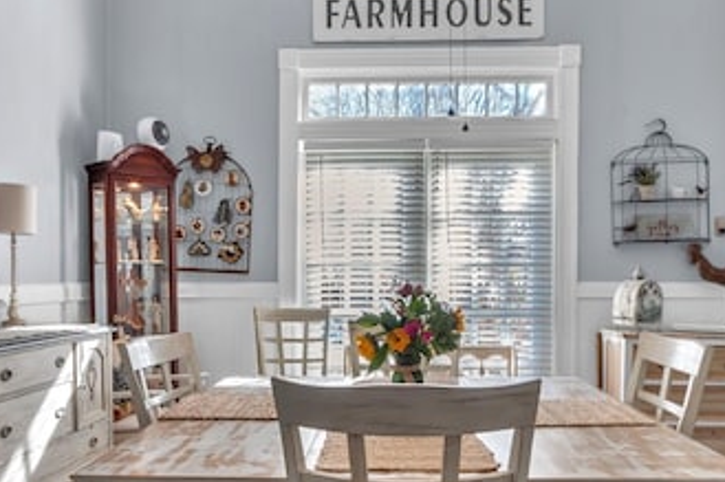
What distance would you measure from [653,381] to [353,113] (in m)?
2.28

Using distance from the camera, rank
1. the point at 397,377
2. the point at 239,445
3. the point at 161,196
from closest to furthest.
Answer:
the point at 239,445, the point at 397,377, the point at 161,196

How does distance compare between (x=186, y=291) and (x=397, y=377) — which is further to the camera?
(x=186, y=291)

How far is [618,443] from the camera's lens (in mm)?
1852

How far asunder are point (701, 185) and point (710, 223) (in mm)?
225

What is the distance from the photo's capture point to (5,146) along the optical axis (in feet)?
11.3

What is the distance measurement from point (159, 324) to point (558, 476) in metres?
3.03

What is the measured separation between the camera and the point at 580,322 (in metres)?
4.49

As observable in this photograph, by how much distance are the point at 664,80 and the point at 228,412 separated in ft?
11.3

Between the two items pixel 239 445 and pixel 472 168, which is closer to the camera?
pixel 239 445

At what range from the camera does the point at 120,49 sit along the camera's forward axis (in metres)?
4.62

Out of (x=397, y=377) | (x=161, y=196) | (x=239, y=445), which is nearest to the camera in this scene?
(x=239, y=445)

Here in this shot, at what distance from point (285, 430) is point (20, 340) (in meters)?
1.55

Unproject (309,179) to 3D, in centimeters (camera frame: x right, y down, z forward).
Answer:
(-32, -38, 462)

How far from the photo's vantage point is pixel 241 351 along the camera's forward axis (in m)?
4.61

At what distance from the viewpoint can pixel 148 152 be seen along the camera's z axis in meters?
4.07

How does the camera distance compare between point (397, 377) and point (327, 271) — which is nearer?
point (397, 377)

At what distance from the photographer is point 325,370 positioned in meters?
4.02

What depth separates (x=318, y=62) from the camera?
4550 mm

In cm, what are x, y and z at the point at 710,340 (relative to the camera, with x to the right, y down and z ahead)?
(178, 50, 390)

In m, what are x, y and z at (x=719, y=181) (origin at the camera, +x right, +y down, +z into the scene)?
(2.10, -0.35, 4.44)

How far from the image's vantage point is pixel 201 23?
15.1ft

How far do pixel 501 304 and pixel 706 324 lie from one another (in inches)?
46.0
